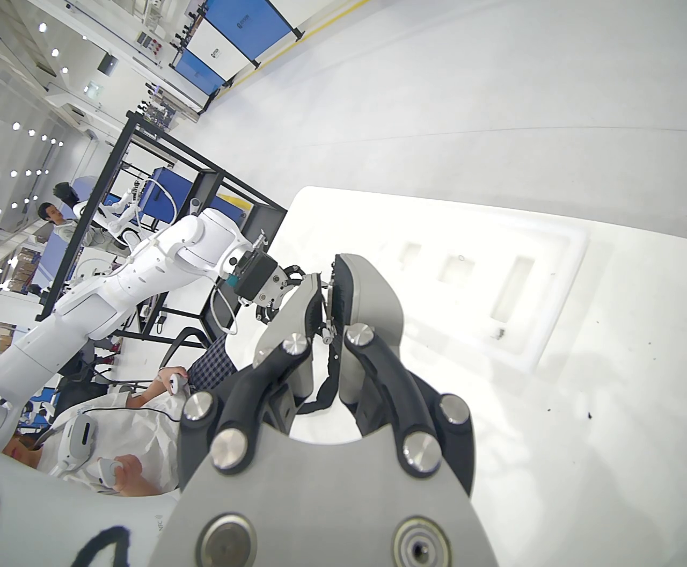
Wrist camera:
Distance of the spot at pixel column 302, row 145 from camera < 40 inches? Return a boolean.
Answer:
False
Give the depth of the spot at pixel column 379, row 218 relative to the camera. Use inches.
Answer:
22.7
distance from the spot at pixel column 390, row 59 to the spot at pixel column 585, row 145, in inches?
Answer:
62.0
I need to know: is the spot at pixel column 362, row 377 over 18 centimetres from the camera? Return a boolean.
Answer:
False
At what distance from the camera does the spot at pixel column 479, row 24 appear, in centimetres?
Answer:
138.7
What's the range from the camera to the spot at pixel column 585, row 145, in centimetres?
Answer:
86.6
